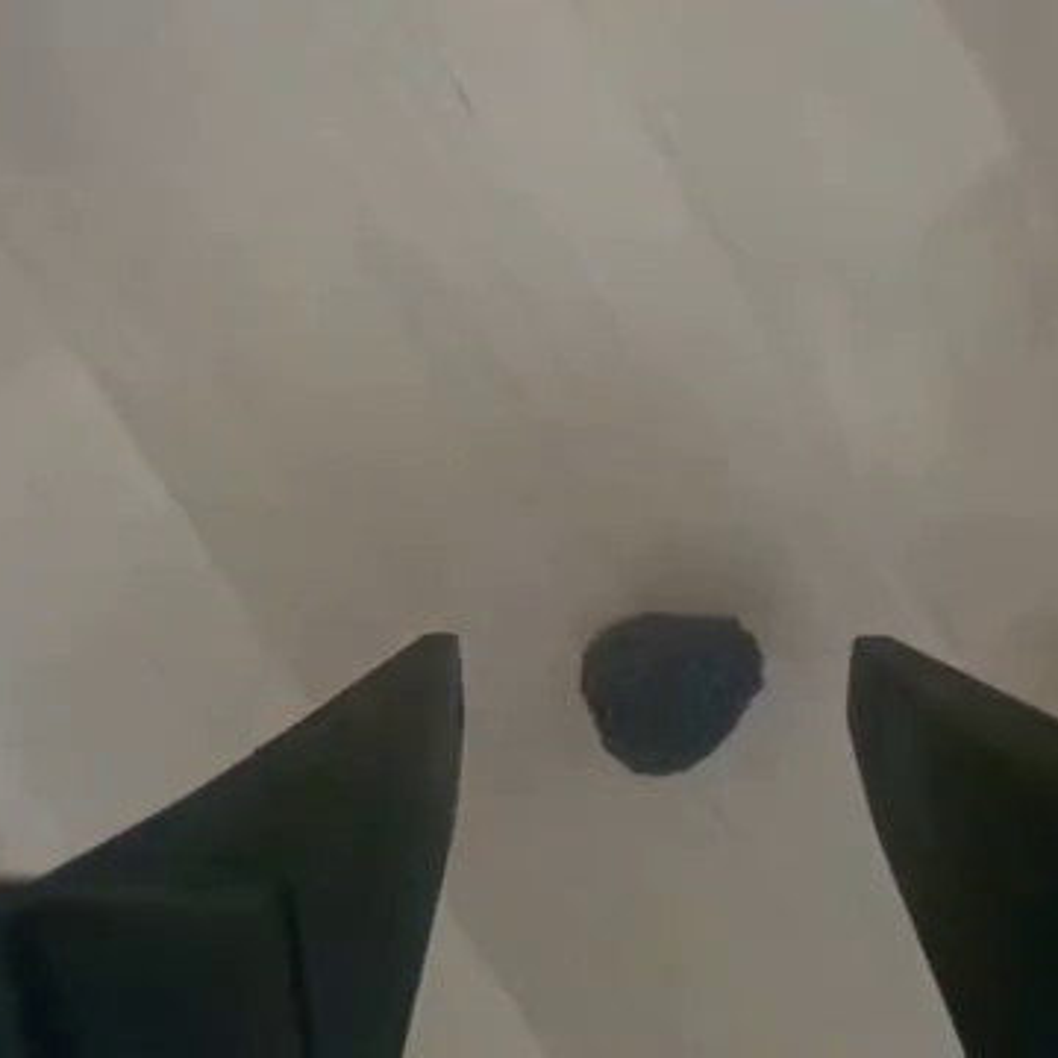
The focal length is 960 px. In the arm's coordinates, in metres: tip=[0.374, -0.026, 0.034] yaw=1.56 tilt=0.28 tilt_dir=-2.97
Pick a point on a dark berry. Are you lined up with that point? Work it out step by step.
Dark berry: at (674, 692)
Spot straight below the gripper: (667, 631)
Error right in the picture: about 0.001 m
Error up in the picture: about -0.009 m
Picture right, in the arm's axes = (cos(yaw), sin(yaw)) = (cos(1.56), sin(1.56)) = (0.011, 1.000)
Picture up, in the arm's axes = (-sin(yaw), cos(yaw)) = (-1.000, 0.011)
Move = error right * picture right + error up * picture up = 0.001 * (0.011, 1.000) + (-0.009) * (-1.000, 0.011) = (0.009, 0.001) m
Target = tip + move = (0.374, -0.026) + (0.009, 0.001) = (0.383, -0.025) m
Length of the move = sqrt(0.009^2 + 0.001^2) = 0.009 m
Lined up (within 0.02 m)? 0.009 < 0.02, so yes
